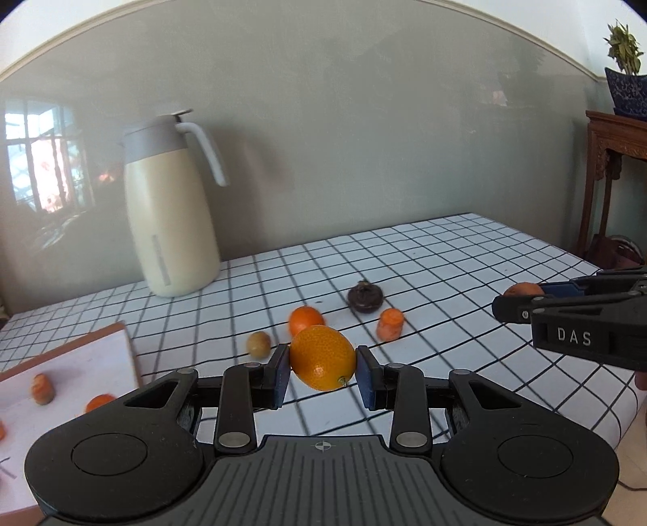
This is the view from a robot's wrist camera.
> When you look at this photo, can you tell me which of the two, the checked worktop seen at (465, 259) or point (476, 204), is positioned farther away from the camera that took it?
point (476, 204)
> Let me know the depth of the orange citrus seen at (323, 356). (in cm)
13.9 cm
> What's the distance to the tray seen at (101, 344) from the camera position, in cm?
28.4 cm
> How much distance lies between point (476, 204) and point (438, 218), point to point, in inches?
6.5 in
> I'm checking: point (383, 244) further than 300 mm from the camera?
yes
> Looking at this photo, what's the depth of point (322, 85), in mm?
504 mm
